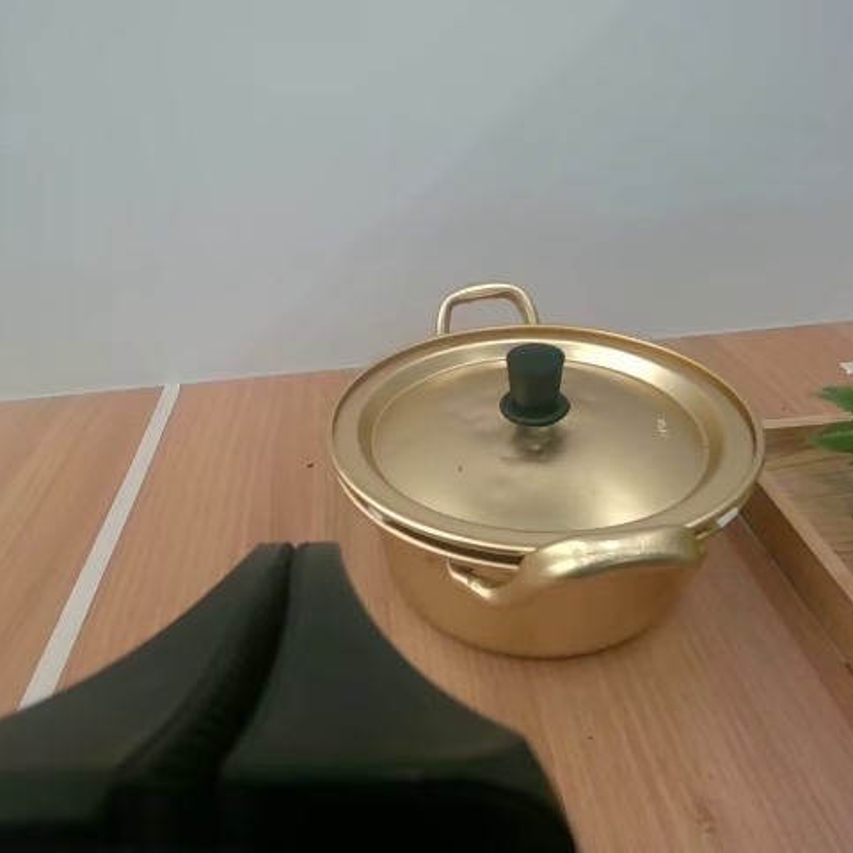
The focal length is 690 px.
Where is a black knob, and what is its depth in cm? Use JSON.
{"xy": [537, 384], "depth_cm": 26.9}
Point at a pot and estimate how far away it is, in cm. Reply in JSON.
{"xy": [555, 478], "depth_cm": 25.1}
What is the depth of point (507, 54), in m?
0.39
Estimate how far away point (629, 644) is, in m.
0.28
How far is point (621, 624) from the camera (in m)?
0.26
